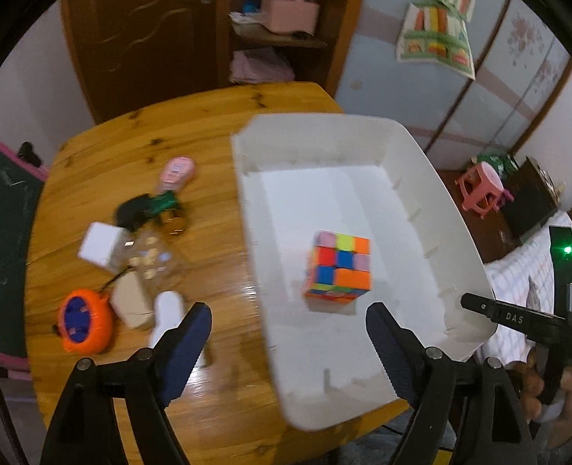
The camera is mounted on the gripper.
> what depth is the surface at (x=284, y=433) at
About 17.3 centimetres.
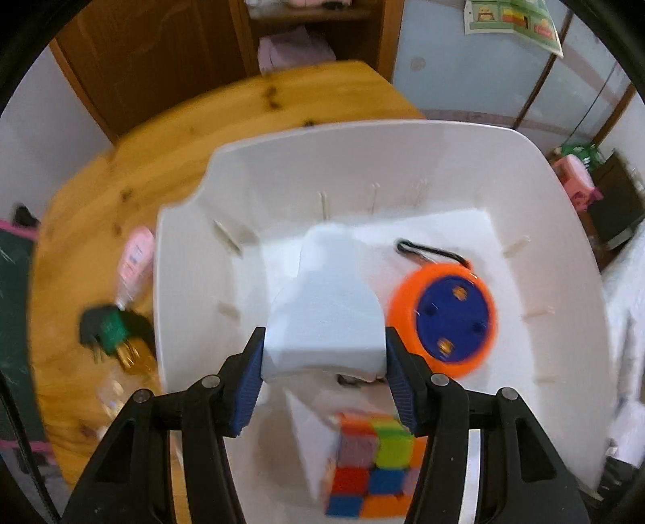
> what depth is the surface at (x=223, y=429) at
About 5.9 centimetres.
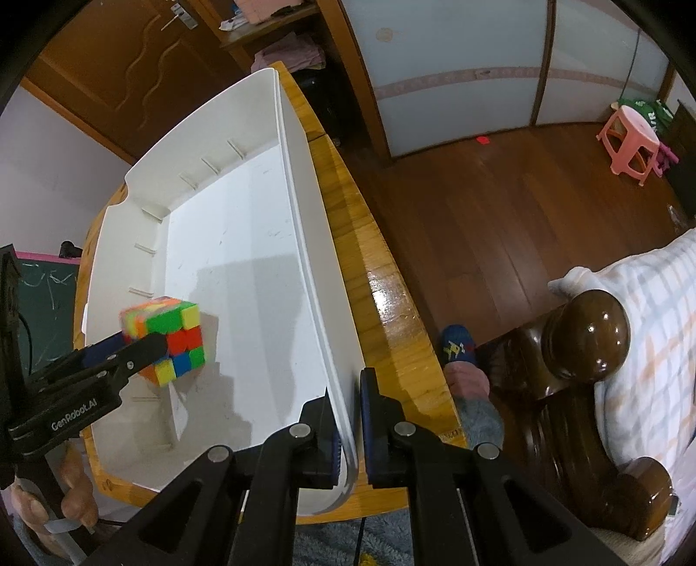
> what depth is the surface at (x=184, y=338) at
About 18.7 centimetres.
